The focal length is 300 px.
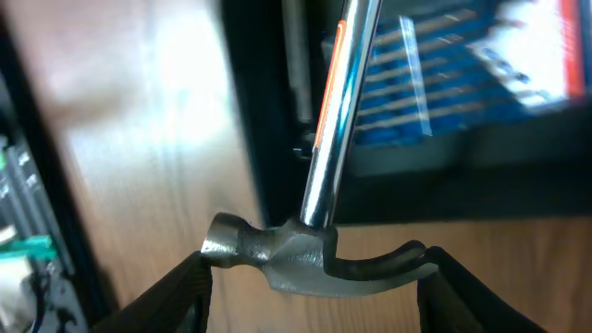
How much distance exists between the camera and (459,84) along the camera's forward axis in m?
0.173

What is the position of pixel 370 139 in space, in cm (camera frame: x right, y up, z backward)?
(4.9, 1.7, -19.1)

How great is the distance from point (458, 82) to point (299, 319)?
22.4cm

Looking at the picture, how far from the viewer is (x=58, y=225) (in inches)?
11.08

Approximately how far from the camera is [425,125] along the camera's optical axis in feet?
0.597

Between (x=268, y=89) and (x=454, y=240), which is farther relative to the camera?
(x=454, y=240)

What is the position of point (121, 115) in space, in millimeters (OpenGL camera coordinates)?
(-144, 42, -250)

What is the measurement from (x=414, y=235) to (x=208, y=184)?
6.48 inches

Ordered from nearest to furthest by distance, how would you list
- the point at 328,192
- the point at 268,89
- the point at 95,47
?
the point at 328,192 → the point at 268,89 → the point at 95,47

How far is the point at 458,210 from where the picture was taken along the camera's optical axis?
0.142m

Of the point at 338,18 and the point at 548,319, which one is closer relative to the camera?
the point at 338,18

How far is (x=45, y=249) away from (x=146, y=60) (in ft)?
0.683

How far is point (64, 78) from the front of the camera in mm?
254

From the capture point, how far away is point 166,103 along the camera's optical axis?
0.776 feet

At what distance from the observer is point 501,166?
18.1 centimetres

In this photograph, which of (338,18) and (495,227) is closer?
(338,18)

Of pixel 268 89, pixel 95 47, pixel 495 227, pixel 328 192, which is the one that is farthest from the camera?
pixel 95 47

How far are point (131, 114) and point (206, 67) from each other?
81mm

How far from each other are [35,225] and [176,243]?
0.141 m

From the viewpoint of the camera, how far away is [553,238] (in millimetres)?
195

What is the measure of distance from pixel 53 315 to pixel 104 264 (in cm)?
6.6

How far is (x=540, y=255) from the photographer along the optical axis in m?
0.200

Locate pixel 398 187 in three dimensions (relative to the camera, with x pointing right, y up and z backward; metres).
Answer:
(0.063, -0.013, -0.180)
